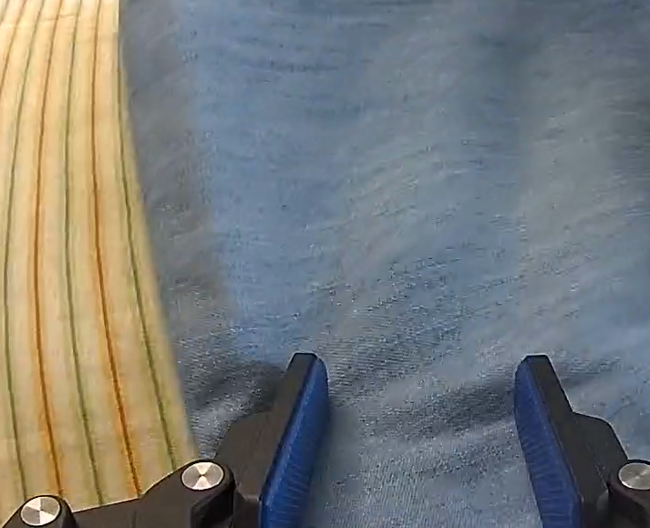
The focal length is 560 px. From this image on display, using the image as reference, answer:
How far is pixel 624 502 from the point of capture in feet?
0.22

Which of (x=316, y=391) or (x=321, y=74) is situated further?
(x=321, y=74)

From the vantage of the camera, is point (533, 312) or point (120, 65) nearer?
point (533, 312)

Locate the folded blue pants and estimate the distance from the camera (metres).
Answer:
(479, 202), 0.163 metres

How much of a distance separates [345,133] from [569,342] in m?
0.09

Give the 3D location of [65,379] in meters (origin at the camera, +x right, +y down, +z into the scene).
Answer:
(-0.070, 0.031, 0.136)

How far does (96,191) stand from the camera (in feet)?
0.56

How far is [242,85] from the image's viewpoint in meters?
0.18

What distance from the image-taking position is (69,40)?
0.21 m

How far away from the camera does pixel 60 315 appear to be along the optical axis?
0.14 metres

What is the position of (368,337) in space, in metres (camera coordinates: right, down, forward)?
(0.011, 0.018, 0.137)

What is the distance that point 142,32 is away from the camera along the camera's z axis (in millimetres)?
190

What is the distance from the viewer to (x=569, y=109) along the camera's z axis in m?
0.19

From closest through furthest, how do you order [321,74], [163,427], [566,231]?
[163,427], [566,231], [321,74]

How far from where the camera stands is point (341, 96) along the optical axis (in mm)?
185

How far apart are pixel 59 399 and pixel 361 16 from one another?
6.83 inches

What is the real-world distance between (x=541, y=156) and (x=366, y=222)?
2.76 inches

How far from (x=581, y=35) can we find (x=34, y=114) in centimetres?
23.3
